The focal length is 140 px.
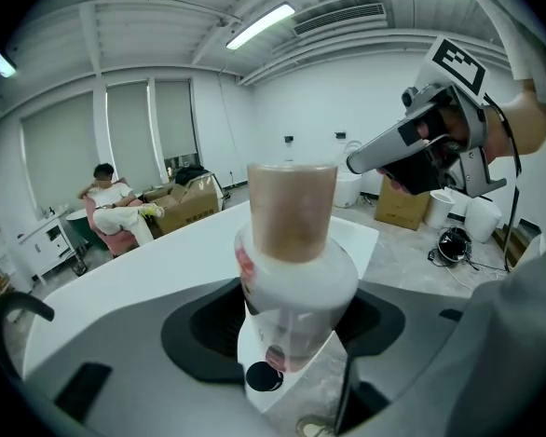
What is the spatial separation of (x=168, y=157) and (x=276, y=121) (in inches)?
92.60

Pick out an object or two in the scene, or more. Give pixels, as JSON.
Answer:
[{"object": "bottle", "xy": [294, 254]}]

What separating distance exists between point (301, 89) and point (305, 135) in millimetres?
916

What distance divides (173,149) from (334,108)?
302.5cm

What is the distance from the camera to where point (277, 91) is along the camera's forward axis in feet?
7.712

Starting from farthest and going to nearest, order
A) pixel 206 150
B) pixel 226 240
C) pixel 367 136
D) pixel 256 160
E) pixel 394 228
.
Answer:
pixel 256 160 > pixel 206 150 > pixel 367 136 > pixel 394 228 > pixel 226 240

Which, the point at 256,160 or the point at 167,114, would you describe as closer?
the point at 167,114

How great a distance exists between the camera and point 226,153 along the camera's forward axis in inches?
114.22

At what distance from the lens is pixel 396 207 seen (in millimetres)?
1278

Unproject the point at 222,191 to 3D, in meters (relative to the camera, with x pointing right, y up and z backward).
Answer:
(-0.657, 0.345, -1.744)

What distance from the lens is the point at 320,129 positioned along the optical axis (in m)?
2.218

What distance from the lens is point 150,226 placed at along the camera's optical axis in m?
1.343

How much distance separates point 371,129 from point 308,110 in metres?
1.195

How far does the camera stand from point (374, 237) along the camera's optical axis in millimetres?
470

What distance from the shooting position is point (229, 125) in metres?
2.683

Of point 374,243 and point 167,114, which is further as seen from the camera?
point 167,114

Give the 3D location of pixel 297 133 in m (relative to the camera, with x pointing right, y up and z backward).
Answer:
(0.488, 1.724, -2.542)

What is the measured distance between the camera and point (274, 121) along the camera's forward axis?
2.751 meters
